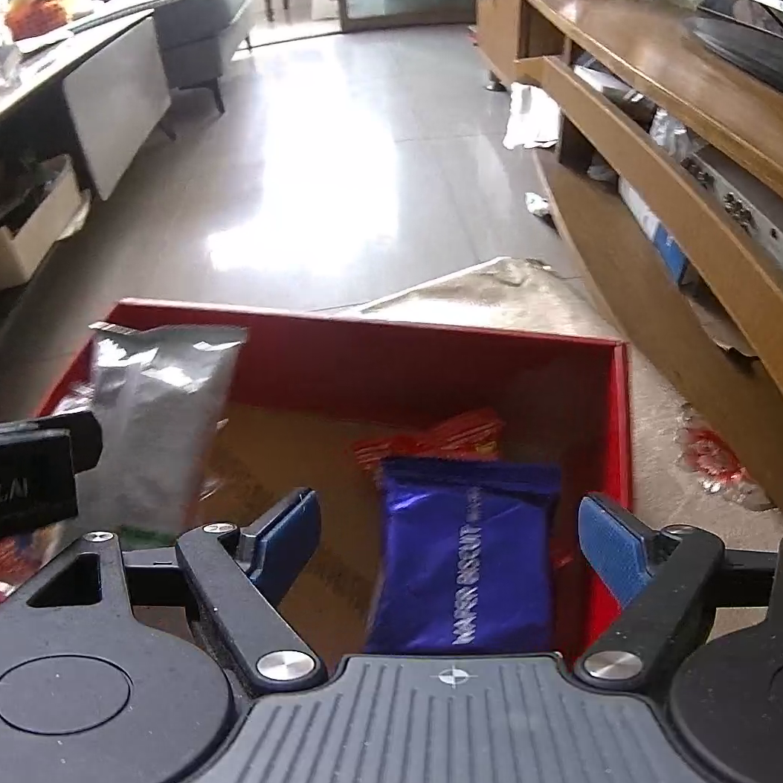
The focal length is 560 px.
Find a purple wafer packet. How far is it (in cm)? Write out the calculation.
Location: (466, 555)
Edge pixels: (381, 554), (551, 564)
Apparent size = √((551 - 381)² + (564 - 554)²) = 170 px
Physical size ≈ 6.7 cm
Depth = focal length · physical size / apparent size = 560 · 6.7 / 170 = 22.1 cm
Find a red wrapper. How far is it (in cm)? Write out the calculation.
Location: (446, 436)
Edge pixels: (355, 457), (502, 432)
Apparent size = √((502 - 355)² + (457 - 432)²) = 149 px
Physical size ≈ 7.3 cm
Depth = focal length · physical size / apparent size = 560 · 7.3 / 149 = 27.4 cm
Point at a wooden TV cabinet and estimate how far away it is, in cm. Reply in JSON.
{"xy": [752, 117], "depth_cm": 36.2}
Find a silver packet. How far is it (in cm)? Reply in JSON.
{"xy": [156, 421], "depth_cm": 18.4}
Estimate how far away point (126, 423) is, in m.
0.18
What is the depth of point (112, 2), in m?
1.35
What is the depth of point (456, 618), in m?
0.19
